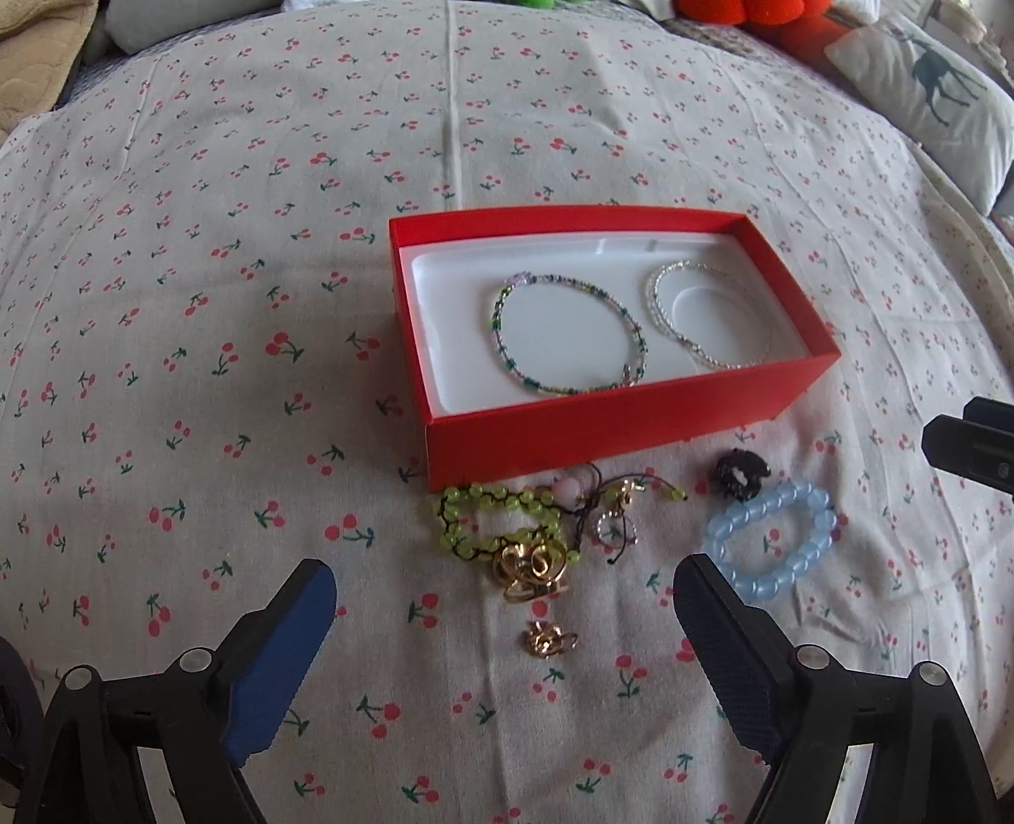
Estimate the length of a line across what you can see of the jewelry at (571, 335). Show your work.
Real span ≈ 6.2 cm
Opposite edges: (490, 327), (646, 344)
Span in the image = √((646 − 490)² + (344 − 327)²) = 157 px
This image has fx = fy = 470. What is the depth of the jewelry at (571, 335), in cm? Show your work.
Distance = focal length × real span / span in the image = 470 × 6.2 / 157 = 18.6 cm
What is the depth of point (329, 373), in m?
0.19
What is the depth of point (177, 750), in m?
0.04
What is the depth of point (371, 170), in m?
0.25
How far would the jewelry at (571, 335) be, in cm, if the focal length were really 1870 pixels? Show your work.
Distance = focal length × real span / span in the image = 1870 × 6.2 / 157 = 73.8 cm
